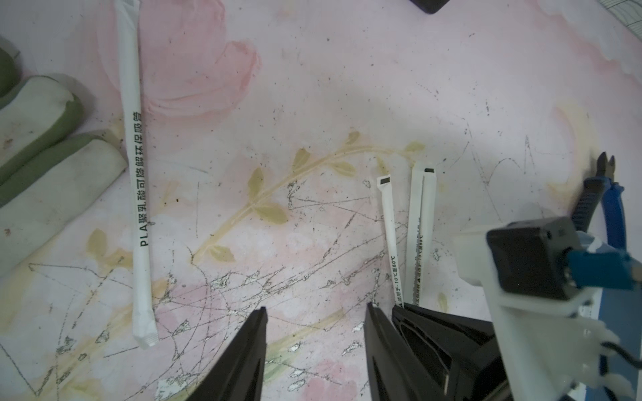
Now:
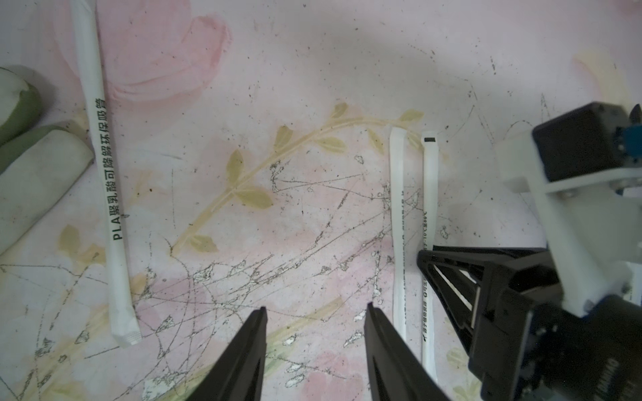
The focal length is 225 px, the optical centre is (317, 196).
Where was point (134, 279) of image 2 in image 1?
[155, 284]
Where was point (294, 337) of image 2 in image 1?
[298, 344]
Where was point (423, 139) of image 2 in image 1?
[424, 170]
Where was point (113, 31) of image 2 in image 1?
[152, 48]
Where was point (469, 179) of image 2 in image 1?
[461, 208]
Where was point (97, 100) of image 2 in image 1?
[135, 113]
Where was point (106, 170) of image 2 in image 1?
[138, 180]
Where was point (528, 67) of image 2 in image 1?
[517, 111]
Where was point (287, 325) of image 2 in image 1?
[293, 333]
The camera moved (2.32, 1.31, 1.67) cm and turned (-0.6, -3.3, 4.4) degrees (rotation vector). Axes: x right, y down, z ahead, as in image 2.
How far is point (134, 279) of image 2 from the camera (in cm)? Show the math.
Same point in image 1: (155, 284)
Lens distortion: small
Corrected for the turn = (155, 284) rotated by (0.6, 3.3, -4.4) degrees = (181, 289)
Shift in x = 181 - 134 = 47 px
Pixels from centre = 181 - 317 = -136 px
Depth = (focal length · move right - pixels from centre · move ahead) / shift = (225 · 2.32 - (-136) · 1.67) / 47 = (522 - (-227.12)) / 47 = 749.12 / 47 = 15.9 cm
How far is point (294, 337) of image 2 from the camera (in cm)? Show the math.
Same point in image 1: (298, 344)
Lens distortion: small, but non-square pixels can throw off triangulation
Estimated depth ≈ 18.3 cm
